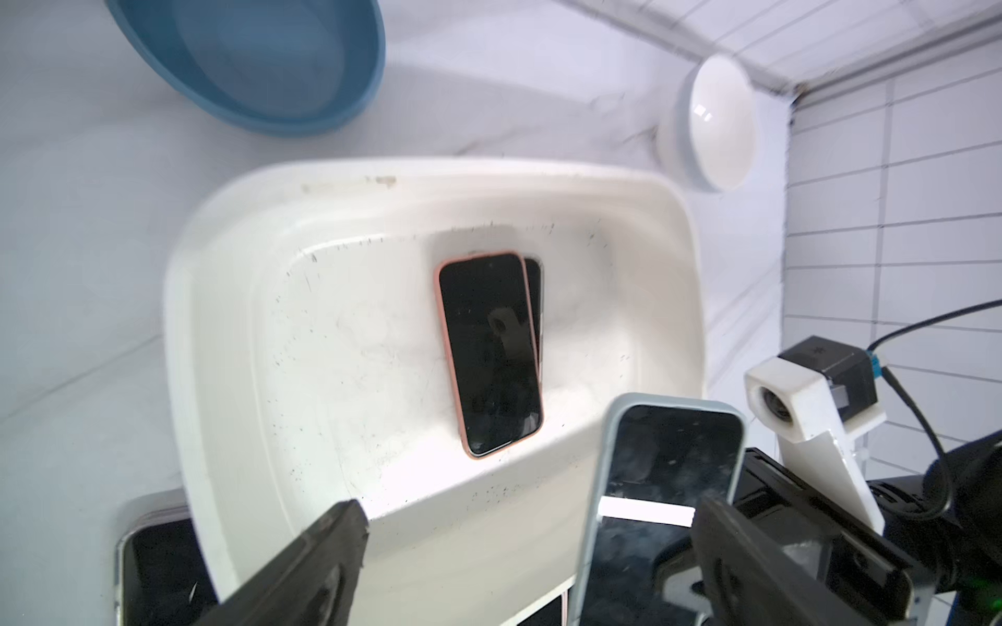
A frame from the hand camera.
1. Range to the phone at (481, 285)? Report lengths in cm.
From where the picture was taken, the phone at (481, 285) is about 27.0 cm away.
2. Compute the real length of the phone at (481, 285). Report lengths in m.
Measured end to end, the phone at (481, 285) is approximately 0.149 m.
